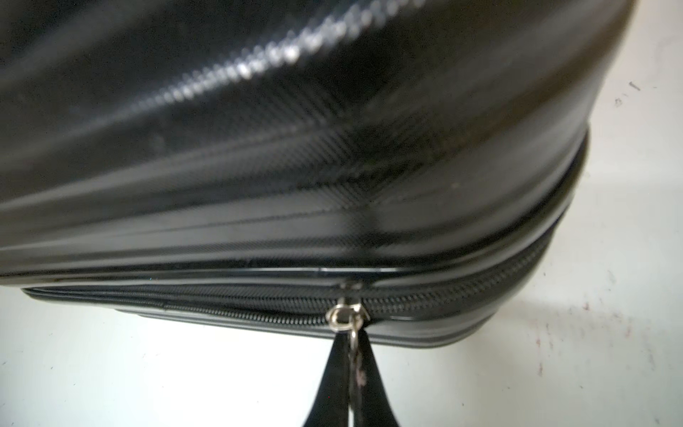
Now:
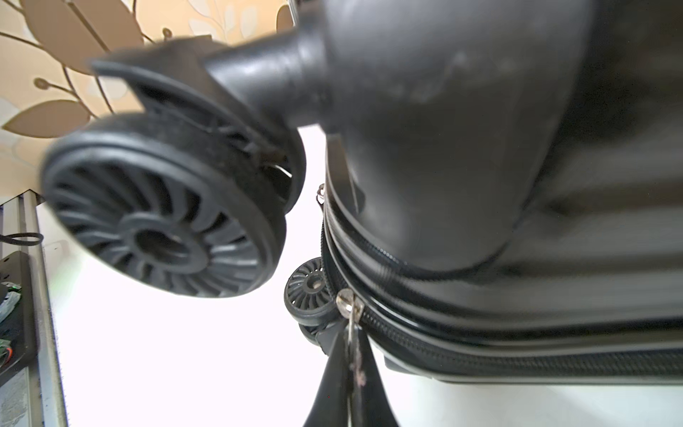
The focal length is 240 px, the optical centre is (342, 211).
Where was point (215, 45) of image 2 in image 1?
out of view
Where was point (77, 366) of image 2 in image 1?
out of view
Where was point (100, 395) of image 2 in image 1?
out of view
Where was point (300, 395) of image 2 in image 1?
out of view
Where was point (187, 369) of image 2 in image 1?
out of view
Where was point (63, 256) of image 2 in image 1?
out of view
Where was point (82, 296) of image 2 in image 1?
out of view
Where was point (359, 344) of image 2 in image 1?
on the gripper
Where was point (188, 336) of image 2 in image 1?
out of view
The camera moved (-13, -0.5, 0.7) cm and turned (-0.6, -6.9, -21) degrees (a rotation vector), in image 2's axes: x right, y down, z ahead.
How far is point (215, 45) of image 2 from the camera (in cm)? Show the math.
In image 1: out of view, so can't triangulate
Estimated depth: about 6.6 cm
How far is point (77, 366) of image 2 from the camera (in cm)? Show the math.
In image 1: out of view, so can't triangulate
Estimated depth: about 22.3 cm
